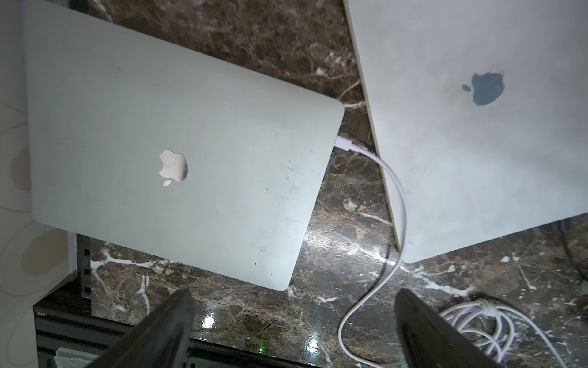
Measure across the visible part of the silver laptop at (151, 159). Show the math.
Physical size ≈ 21.2 cm
Endpoints: (124, 245), (187, 49)
Apparent size = sqrt((187 - 124)^2 + (245 - 49)^2) = 206 px
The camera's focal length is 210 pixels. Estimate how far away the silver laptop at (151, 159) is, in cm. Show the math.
Depth = focal length * physical size / apparent size = 210 * 21.2 / 206 = 21.6 cm
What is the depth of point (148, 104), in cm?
19.9
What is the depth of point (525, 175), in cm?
20.8
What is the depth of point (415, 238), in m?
0.227
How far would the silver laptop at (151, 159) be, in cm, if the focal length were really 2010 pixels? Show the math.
Depth = focal length * physical size / apparent size = 2010 * 21.2 / 206 = 206.9 cm
